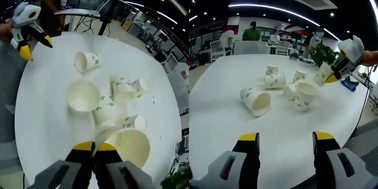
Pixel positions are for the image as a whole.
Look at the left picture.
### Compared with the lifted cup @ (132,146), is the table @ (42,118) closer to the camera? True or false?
False.

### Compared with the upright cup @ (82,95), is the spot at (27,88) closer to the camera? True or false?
False.

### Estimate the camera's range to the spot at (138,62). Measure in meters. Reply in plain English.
Relative to the camera, the spot at (138,62) sits at a depth of 0.484 meters.

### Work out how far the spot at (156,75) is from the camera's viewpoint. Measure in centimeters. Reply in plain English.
The spot at (156,75) is at a depth of 53.3 centimeters.

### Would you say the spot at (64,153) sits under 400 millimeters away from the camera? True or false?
True.

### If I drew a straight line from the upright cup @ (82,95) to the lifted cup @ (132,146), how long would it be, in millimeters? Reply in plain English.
distance from the upright cup @ (82,95) to the lifted cup @ (132,146) is roughly 144 millimeters

